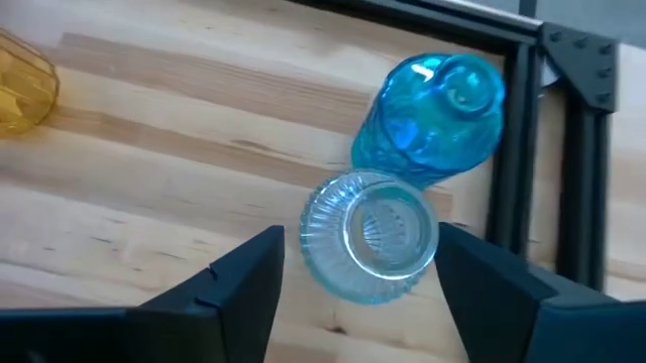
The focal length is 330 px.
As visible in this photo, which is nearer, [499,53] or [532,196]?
[532,196]

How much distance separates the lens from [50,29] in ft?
0.771

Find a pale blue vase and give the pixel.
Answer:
(372, 235)

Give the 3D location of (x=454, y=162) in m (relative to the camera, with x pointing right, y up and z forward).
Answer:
(0.058, 0.009, 0.153)

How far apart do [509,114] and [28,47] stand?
1.084ft

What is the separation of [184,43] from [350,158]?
0.495ft

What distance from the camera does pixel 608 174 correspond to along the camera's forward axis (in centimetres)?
23.1

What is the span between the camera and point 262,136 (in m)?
0.234

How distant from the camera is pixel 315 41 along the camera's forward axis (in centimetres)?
25.3

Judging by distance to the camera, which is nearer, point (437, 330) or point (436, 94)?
point (436, 94)

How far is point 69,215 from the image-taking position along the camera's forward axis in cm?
21.1

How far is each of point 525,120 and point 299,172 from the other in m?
0.169

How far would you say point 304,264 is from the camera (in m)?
0.220

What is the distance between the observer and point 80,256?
207 mm

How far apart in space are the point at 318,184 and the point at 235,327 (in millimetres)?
169

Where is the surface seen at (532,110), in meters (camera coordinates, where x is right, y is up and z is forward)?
(0.147, 0.052, 0.235)

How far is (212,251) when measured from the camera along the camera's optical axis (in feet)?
0.706

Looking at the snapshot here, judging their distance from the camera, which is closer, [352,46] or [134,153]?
[134,153]
